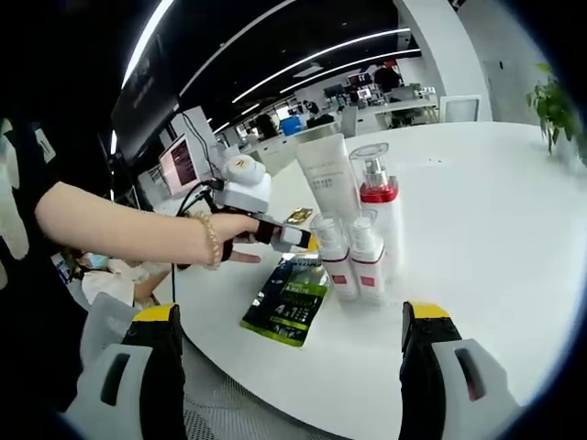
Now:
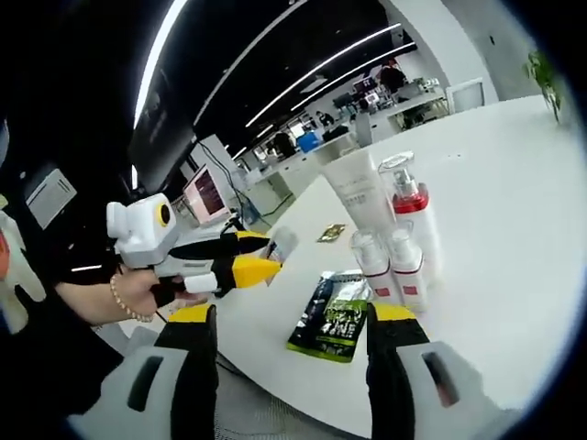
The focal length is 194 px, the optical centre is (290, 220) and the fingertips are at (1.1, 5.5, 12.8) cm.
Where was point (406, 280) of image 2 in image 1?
[364, 270]
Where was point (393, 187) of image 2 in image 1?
[362, 175]
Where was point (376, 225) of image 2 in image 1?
[339, 210]
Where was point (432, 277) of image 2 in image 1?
[392, 271]
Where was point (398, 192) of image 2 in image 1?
[367, 181]
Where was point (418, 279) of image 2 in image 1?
[377, 270]
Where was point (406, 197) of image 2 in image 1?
[375, 187]
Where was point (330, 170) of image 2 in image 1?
[301, 150]
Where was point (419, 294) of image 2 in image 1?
[377, 287]
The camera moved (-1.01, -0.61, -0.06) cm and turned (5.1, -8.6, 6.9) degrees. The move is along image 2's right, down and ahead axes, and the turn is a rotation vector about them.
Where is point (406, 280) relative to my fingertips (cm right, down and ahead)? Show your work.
Match in image 1: (364, 270)
Lens distortion: too large to triangulate
Estimated depth ≈ 15.9 cm
Right of the camera ≈ 11.4 cm
Down from the camera ≈ 5.9 cm
Offset = (right, down, depth) - fingertips = (11.4, 5.9, 15.9) - (1.1, 5.5, 12.8) = (10.3, 0.4, 3.1) cm
Would the fingertips close on that exact spot? no
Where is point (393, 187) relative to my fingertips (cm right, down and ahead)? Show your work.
Match in image 1: (362, 175)
Lens distortion: too large to triangulate
Estimated depth ≈ 17.1 cm
Right of the camera ≈ 10.1 cm
Down from the camera ≈ -3.3 cm
Offset = (right, down, depth) - fingertips = (10.1, -3.3, 17.1) - (1.1, 5.5, 12.8) = (9.0, -8.8, 4.3) cm
Would the fingertips close on that exact spot? no
